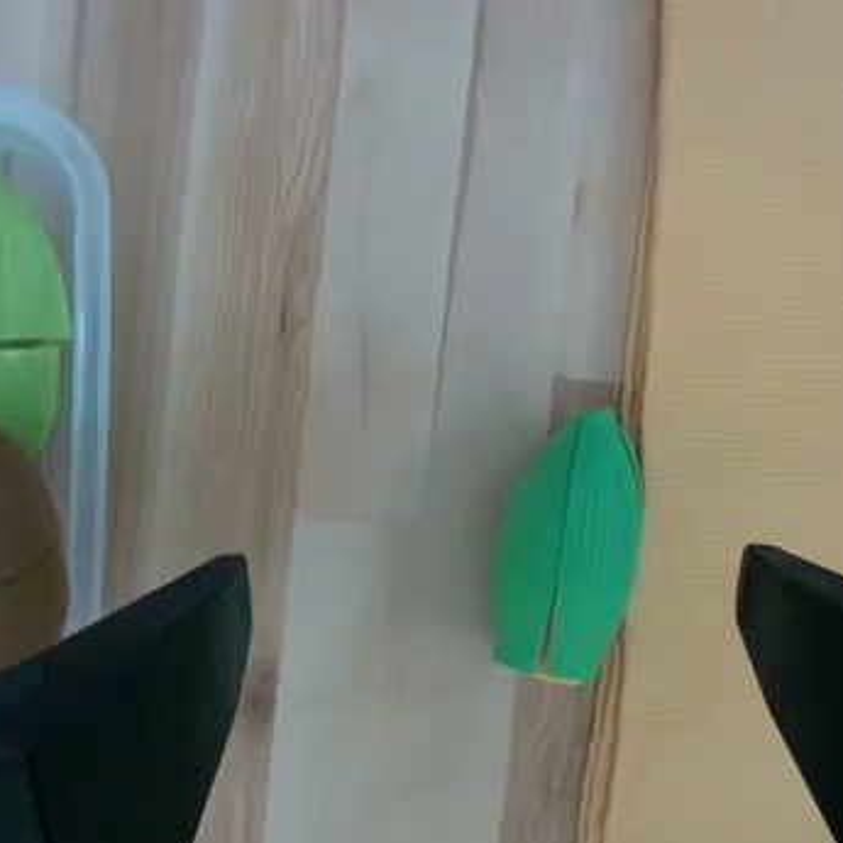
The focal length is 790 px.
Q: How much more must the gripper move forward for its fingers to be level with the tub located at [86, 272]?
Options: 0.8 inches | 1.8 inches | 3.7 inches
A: 3.7 inches
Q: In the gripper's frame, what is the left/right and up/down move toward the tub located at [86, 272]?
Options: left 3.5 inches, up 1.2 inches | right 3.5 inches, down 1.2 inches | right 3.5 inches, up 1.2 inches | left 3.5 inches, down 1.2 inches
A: left 3.5 inches, up 1.2 inches
